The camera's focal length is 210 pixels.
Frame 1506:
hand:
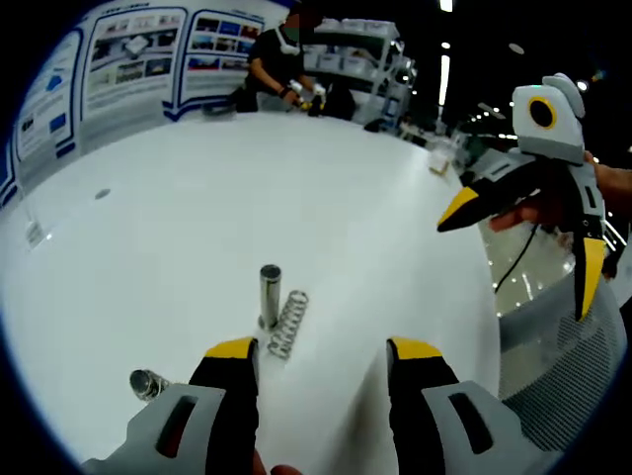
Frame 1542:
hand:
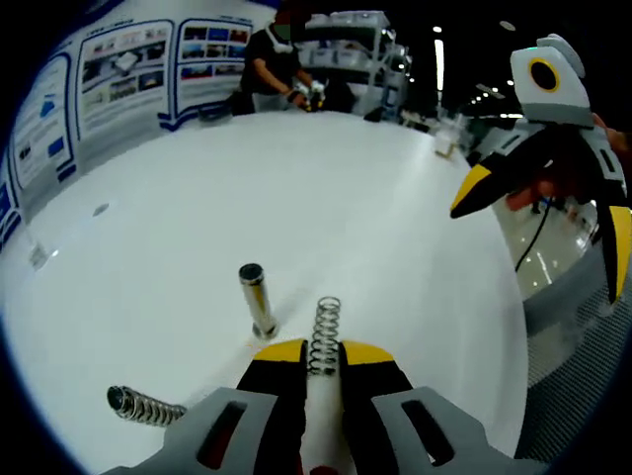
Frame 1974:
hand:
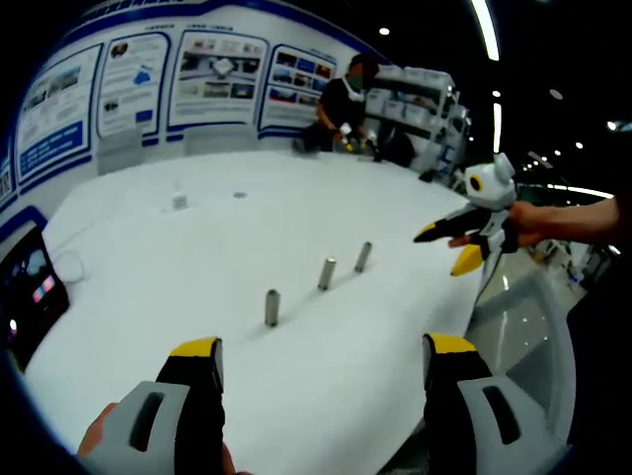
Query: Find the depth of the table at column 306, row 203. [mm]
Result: Approx. 567 mm
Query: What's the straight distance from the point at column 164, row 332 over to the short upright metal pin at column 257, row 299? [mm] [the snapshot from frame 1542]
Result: Approx. 87 mm
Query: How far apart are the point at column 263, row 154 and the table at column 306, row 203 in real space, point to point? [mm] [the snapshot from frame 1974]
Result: Approx. 650 mm
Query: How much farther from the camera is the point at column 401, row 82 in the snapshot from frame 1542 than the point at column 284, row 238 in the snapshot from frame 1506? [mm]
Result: 2027 mm
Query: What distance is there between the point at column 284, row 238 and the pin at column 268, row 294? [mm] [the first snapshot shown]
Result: Approx. 112 mm
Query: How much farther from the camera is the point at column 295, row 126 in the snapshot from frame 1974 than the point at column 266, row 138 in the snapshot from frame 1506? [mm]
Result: 1785 mm
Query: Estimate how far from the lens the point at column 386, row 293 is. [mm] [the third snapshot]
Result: Approx. 330 mm
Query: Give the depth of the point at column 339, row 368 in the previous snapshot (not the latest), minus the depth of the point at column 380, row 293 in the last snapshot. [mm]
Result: -220 mm
